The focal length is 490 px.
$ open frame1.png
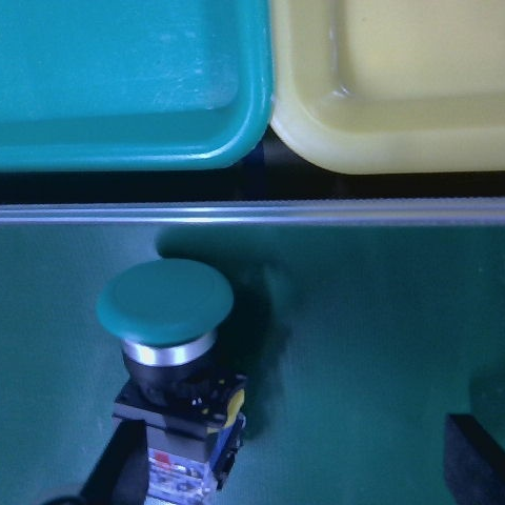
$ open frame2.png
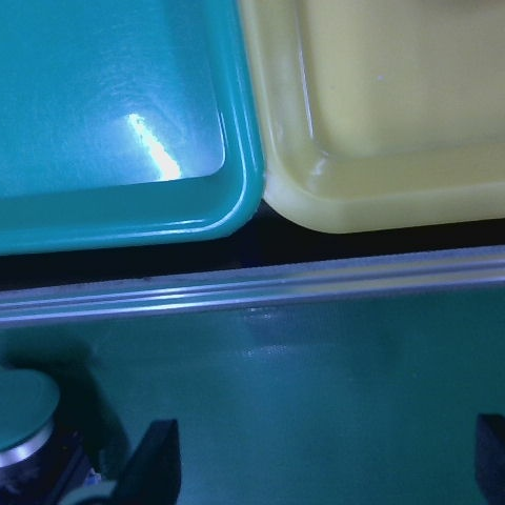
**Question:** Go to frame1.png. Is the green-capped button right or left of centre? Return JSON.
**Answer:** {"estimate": "left"}

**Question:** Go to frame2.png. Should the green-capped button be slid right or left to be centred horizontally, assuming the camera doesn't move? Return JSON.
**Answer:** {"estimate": "right"}

